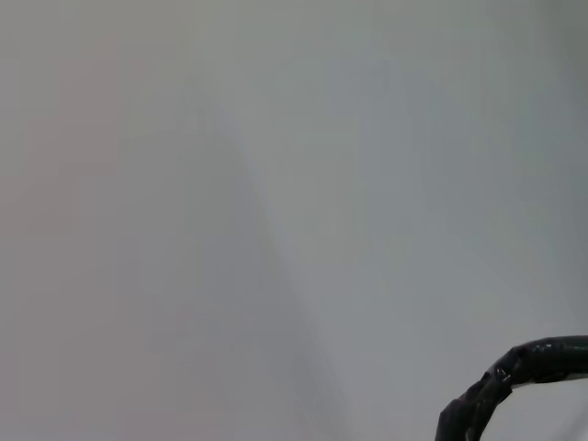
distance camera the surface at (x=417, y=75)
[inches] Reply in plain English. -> Somewhere near 22.5 in.
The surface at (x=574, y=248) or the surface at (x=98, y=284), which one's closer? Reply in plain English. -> That would be the surface at (x=98, y=284).
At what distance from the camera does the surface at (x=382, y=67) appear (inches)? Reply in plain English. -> About 21.3 in.
